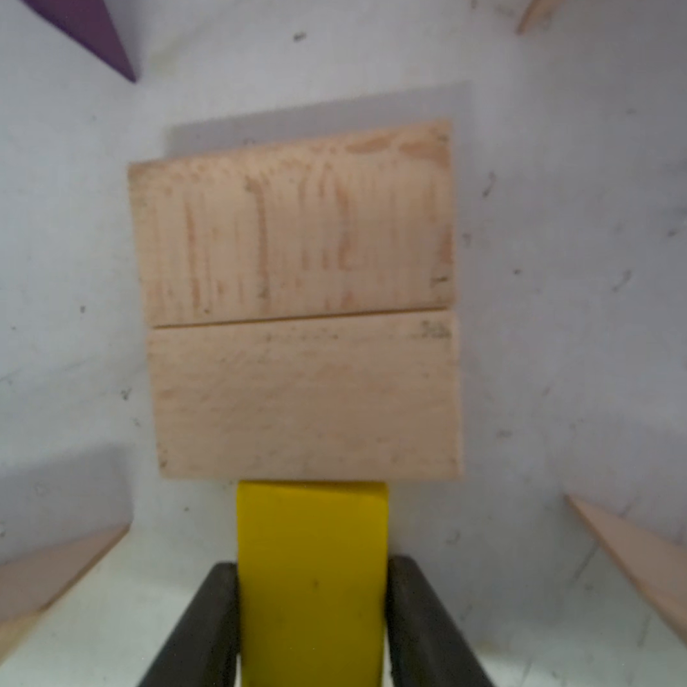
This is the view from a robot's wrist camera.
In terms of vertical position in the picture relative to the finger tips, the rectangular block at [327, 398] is further up.
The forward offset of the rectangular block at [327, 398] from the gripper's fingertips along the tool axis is 0.6cm.
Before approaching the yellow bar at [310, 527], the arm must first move 0.0cm to the left and 2.0cm up.
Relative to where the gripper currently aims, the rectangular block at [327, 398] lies 0.3cm to the right and 4.2cm up.
